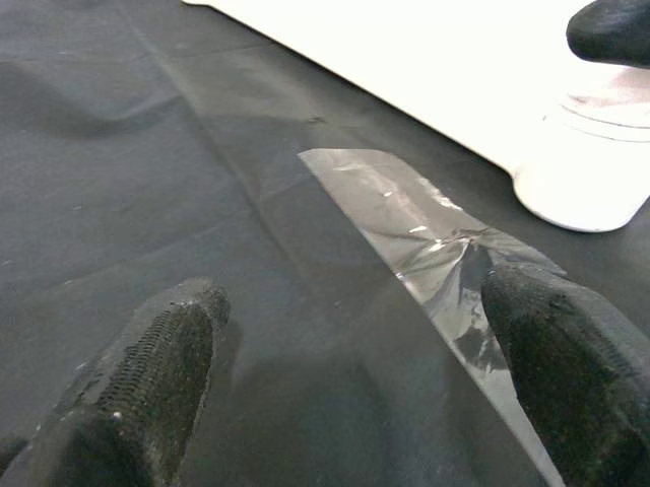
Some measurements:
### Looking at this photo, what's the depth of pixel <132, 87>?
~10.6 inches

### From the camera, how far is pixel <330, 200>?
~7.9 inches

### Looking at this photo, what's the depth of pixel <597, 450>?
~2.5 inches

